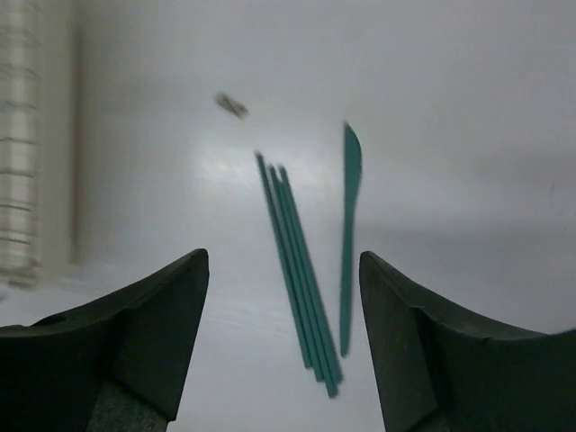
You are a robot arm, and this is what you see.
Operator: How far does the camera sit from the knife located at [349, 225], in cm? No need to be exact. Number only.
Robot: 28
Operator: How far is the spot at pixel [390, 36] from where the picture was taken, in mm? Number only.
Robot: 263
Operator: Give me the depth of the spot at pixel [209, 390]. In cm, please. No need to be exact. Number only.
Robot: 33
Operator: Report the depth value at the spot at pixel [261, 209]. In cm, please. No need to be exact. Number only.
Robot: 30
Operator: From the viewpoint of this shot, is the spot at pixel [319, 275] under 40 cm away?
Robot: yes
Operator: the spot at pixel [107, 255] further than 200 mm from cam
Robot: yes
